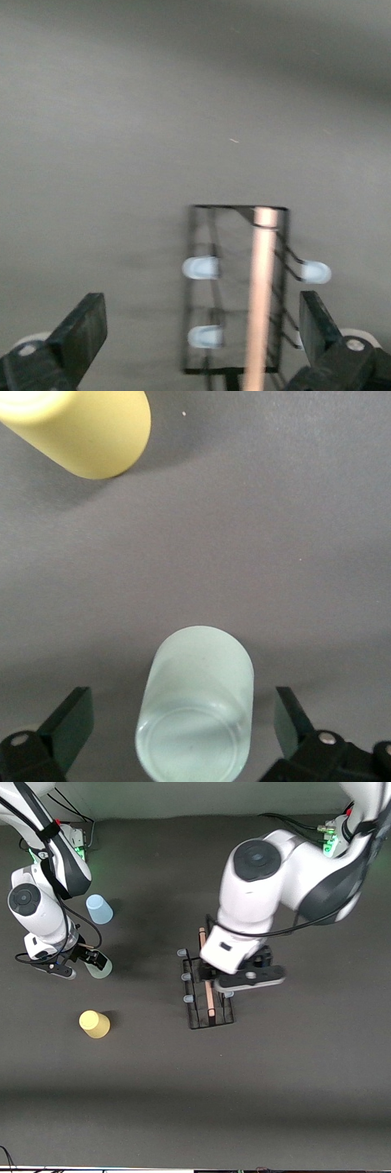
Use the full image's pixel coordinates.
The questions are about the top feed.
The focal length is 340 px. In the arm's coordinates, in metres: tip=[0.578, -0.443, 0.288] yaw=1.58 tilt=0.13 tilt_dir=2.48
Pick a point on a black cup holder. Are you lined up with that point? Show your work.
Black cup holder: at (239, 297)
Going straight down, the gripper lands at: (199, 236)
Gap right in the picture ≈ 0.052 m
Gap up in the picture ≈ -0.085 m
Picture right, in the arm's axes = (cos(yaw), sin(yaw)) = (cos(1.58), sin(1.58)) = (-0.009, 1.000)
Picture up, in the arm's axes = (-sin(yaw), cos(yaw)) = (-1.000, -0.009)
Move = gap right × picture right + gap up × picture up = 0.052 × (-0.009, 1.000) + (-0.085) × (-1.000, -0.009) = (0.085, 0.053) m
New position = tip + move = (0.578, -0.443) + (0.085, 0.053) = (0.663, -0.390) m
Distance to move = √(0.085² + 0.053²) = 0.100 m
Lined up (within 0.02 m)? 0.100 ≥ 0.02, so no
